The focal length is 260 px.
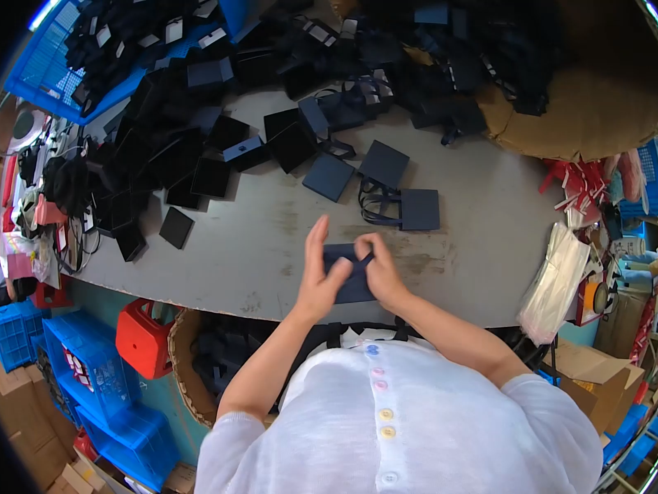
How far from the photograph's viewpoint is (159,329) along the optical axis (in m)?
0.877

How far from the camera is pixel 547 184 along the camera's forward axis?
544mm

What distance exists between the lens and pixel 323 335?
445 mm

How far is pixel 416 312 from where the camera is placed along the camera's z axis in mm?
357

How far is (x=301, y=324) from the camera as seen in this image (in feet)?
1.131

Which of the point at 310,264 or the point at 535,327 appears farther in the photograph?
the point at 535,327

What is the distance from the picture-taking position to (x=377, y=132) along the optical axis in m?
0.563

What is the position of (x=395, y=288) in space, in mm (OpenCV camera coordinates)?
(96, 60, 357)

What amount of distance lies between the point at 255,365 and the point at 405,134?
58.5 cm

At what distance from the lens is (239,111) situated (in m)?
0.570

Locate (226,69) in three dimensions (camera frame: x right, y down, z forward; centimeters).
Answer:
(-26.5, -43.6, 48.1)

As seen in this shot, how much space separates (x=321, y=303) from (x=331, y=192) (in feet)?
0.953

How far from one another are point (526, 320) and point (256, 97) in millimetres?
966

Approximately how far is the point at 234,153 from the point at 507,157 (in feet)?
2.296

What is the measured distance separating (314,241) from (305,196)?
0.235 metres

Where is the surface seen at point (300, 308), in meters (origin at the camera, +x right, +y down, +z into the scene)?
(-0.039, 0.084, 0.342)

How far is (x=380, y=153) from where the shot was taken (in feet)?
1.756

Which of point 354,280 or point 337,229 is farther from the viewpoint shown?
point 337,229

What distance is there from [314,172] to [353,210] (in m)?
0.125

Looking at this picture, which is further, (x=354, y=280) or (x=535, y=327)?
(x=535, y=327)

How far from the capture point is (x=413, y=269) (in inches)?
22.55
